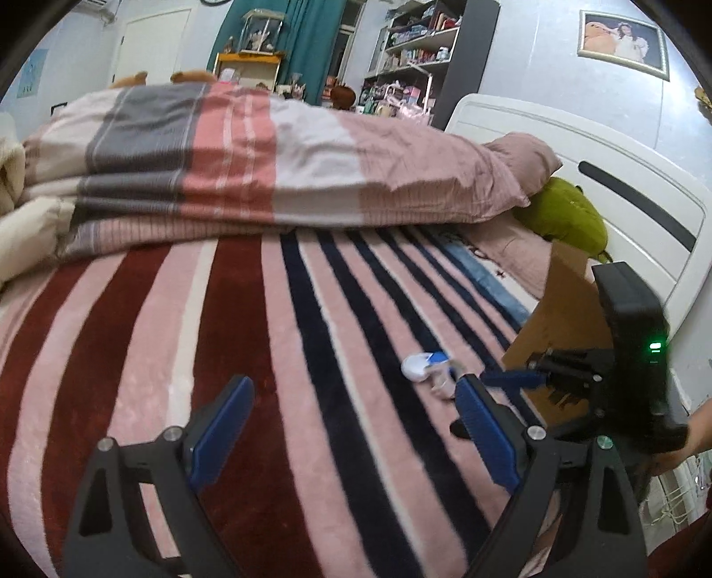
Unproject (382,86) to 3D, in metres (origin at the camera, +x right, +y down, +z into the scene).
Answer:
(0.244, -1.934, 1.884)

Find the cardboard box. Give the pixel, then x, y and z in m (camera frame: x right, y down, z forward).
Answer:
[565,311], at (0.224, 0.011, 0.227)

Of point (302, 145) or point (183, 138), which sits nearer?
point (183, 138)

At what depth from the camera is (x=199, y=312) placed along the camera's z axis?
262mm

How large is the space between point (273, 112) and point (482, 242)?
0.578m

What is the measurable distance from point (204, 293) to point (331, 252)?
9.02 inches

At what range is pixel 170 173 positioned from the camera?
31.8 cm

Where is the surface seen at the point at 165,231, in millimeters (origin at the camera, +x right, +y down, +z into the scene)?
(-291, -106, 336)

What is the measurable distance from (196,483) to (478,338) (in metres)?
0.364

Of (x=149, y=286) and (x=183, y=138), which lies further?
(x=183, y=138)

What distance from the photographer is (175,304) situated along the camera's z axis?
260 mm

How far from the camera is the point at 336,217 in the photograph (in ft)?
1.553

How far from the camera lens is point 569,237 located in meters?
0.599

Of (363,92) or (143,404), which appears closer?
(143,404)

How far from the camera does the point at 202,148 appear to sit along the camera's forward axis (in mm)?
338

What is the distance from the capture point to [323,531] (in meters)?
0.132

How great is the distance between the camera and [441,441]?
0.700 ft

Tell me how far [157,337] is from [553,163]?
3.235ft
